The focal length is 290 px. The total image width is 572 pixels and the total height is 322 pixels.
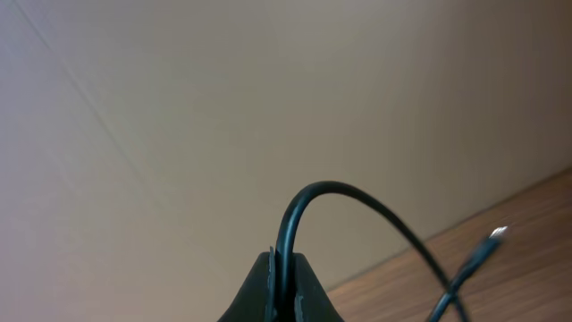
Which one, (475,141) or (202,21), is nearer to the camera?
(202,21)

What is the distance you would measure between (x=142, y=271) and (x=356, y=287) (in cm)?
37.8

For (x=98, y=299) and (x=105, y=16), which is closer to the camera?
(x=105, y=16)

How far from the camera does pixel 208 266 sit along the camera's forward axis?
1.641ft

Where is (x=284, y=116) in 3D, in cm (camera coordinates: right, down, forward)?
(0.2, -6.4, 42.6)

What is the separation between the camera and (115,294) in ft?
1.614

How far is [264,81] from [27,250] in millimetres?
443

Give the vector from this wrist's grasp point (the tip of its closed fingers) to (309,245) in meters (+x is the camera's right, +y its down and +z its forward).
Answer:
(0.048, 0.117, 0.421)

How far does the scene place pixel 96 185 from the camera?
0.420 metres

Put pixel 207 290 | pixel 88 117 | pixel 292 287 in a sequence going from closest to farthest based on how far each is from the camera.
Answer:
1. pixel 292 287
2. pixel 88 117
3. pixel 207 290

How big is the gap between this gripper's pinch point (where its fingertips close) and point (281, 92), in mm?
343

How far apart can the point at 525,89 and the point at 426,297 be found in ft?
1.220

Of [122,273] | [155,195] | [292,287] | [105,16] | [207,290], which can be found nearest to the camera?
[292,287]

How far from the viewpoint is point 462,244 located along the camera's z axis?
20.05 inches

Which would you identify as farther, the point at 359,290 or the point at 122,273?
the point at 359,290

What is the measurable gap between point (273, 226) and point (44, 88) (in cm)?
37.5

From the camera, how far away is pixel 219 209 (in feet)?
1.527

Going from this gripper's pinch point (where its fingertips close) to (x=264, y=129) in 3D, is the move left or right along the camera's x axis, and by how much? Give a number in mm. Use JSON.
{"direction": "left", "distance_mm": 26}

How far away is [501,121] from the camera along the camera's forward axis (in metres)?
0.481

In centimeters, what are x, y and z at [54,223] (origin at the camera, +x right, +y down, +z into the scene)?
(-34.2, 9.4, 43.0)

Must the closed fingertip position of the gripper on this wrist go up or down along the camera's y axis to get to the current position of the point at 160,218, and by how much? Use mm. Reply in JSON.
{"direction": "down", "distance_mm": 57}

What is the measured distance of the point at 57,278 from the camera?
0.465 m

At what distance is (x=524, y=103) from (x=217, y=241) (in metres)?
0.559

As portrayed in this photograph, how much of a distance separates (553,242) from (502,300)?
0.431 ft

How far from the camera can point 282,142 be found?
1.444 ft

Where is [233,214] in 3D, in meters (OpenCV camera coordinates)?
(-0.080, 0.088, 0.472)

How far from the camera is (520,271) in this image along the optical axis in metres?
0.430
